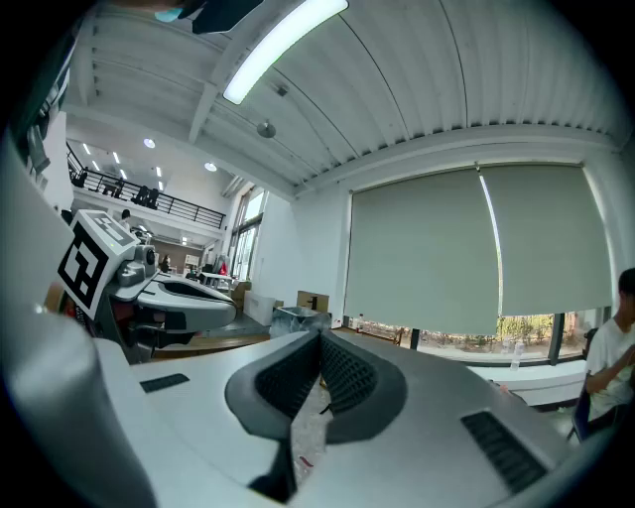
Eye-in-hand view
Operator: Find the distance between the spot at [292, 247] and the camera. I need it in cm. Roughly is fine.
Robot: Roughly 287 centimeters
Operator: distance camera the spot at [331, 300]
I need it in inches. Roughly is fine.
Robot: Roughly 80 inches
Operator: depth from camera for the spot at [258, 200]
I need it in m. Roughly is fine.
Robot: Roughly 5.65 meters
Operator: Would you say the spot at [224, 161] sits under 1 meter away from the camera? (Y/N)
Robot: N
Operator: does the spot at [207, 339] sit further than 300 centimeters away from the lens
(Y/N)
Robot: N
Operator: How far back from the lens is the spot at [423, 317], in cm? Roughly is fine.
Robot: Roughly 142 centimeters
